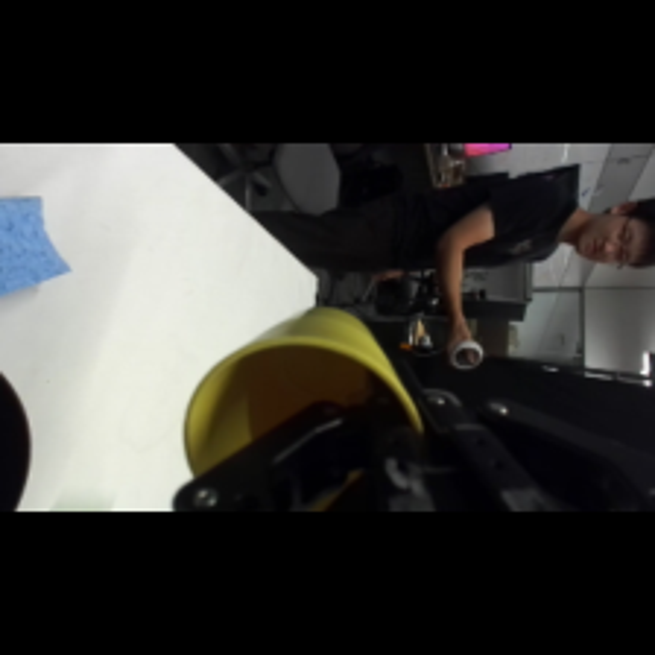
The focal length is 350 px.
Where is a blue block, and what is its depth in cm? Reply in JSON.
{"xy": [27, 247], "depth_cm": 23.9}
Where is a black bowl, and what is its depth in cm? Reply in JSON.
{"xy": [7, 440], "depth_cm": 21.9}
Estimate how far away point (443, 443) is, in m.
0.10
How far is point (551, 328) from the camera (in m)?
3.27
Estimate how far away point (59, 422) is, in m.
0.30
